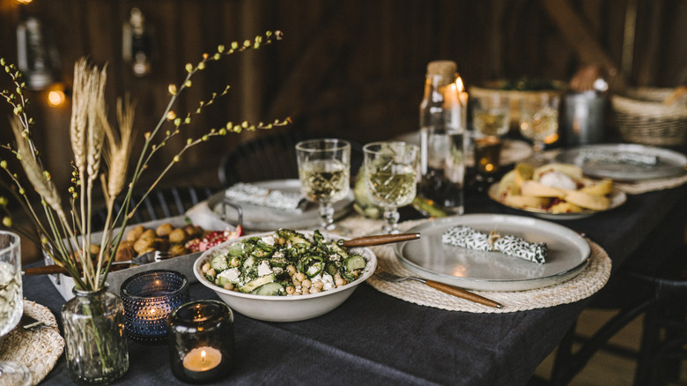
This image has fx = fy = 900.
1. I'd like the distance from the camera to the woven rattan placemat at (507, 300).
1.19m
2. From where the camera stands, is the napkin at (495, 243) or the white ceramic serving bowl at (284, 303) closer?
the white ceramic serving bowl
3. How far off is the small white plate at (494, 262) from whoever took this picture?
1.28m
4. How far away from the viewer does point (375, 285) sit?
1.24m
5. Roughly how far is the gold fork at (439, 286) from point (236, 283) in the actual scene?
0.27m
6. How far is the gold fork at (439, 286) from where the picture was taken?
1.21m
7. Depth estimate for point (128, 233), please.
1.38m
